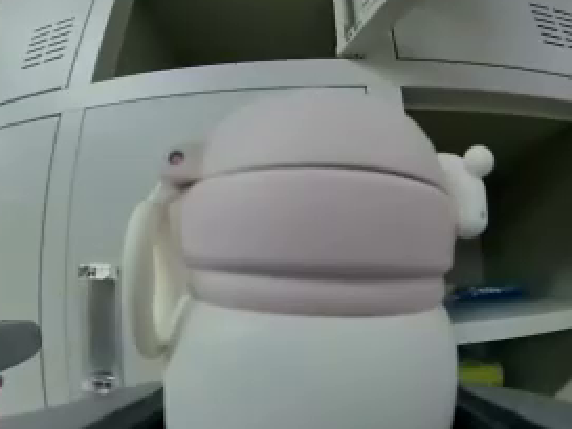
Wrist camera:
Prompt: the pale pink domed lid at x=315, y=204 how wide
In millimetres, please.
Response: Looks like 69 millimetres.

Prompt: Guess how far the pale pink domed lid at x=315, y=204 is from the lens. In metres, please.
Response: Somewhere near 0.066 metres.

